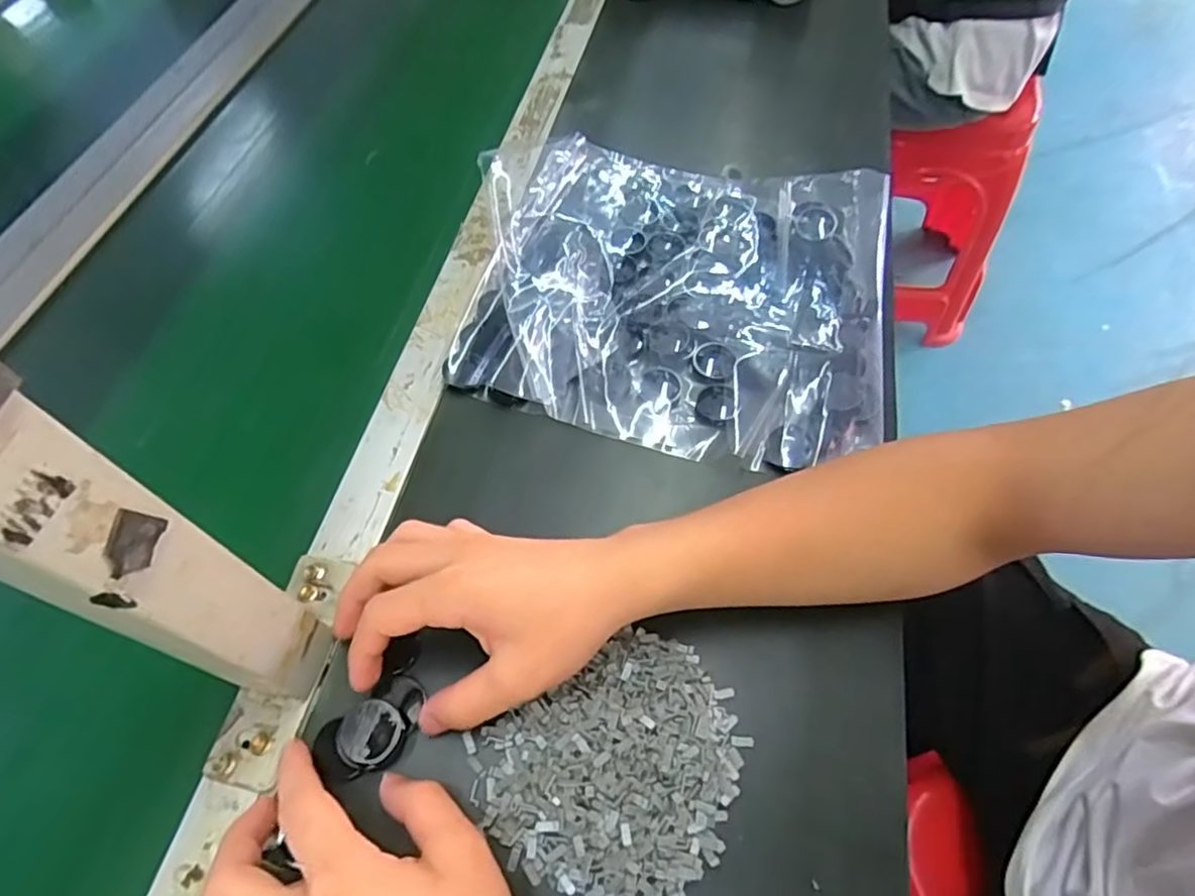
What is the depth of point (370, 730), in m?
0.340
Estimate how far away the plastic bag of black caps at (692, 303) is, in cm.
49.6
